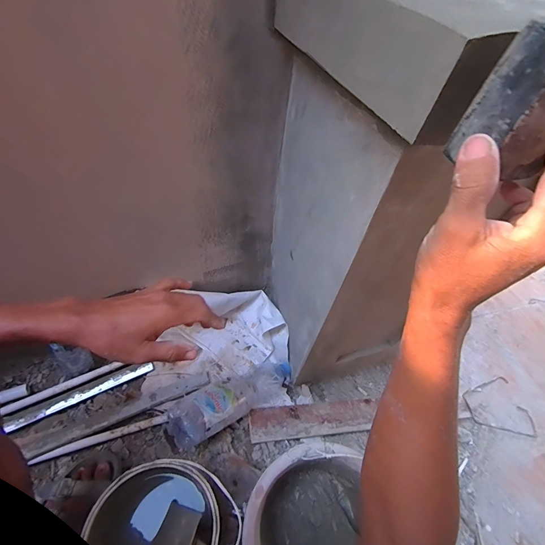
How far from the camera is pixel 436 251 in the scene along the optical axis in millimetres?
211

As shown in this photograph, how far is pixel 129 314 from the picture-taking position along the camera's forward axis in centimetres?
31.6

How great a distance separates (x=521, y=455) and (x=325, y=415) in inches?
19.82

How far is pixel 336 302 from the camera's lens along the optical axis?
495 mm

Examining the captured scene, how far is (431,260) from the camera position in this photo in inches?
8.48

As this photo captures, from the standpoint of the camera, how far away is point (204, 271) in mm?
735

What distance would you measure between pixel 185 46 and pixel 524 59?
1.225 ft

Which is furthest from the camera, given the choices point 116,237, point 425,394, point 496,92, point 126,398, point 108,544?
point 116,237

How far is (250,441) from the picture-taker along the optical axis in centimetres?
67.2

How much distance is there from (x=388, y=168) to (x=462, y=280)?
15.2cm

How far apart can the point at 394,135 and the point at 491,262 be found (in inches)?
6.32

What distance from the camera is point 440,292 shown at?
0.219 meters

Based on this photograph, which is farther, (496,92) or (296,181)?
(296,181)

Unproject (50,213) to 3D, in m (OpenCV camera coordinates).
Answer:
(-0.455, -0.120, 0.656)

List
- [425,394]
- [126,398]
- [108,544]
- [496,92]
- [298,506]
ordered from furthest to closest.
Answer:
[126,398], [298,506], [108,544], [425,394], [496,92]

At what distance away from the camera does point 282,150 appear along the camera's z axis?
0.557 metres

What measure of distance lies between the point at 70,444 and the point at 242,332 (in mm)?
426

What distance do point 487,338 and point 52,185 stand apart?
1202 millimetres

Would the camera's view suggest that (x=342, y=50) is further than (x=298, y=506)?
No

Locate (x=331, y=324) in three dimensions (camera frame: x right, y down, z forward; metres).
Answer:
(0.105, 0.093, 0.570)

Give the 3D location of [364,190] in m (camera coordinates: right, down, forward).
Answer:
(0.103, -0.092, 0.360)

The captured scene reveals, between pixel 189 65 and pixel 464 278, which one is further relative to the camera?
pixel 189 65

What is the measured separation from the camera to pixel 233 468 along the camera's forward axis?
645 millimetres
